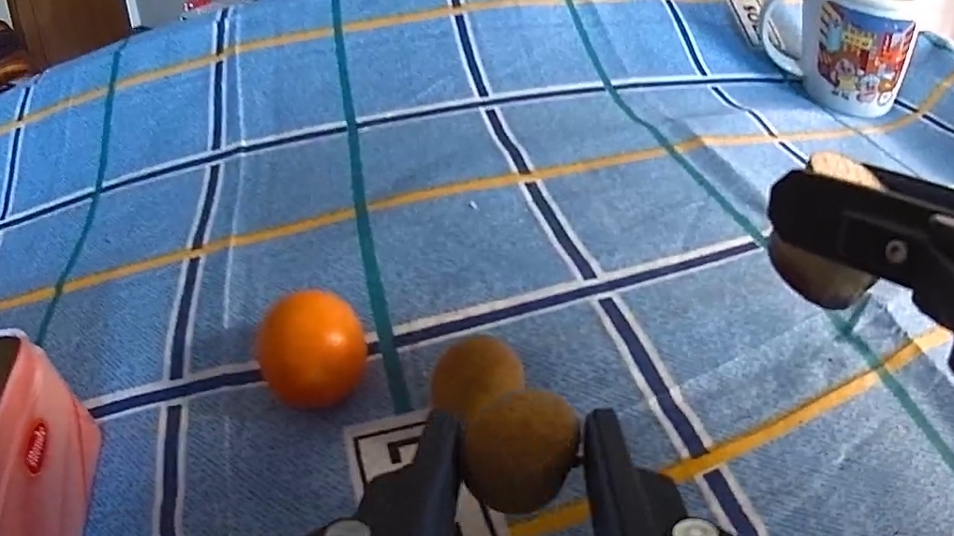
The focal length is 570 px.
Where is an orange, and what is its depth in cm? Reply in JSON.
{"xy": [311, 345], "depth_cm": 15.6}
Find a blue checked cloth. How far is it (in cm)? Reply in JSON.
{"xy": [540, 158], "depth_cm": 27.5}
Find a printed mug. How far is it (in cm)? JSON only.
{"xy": [853, 45], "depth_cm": 30.9}
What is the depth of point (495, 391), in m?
0.148
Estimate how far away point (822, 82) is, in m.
0.348
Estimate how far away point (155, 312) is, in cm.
19.6
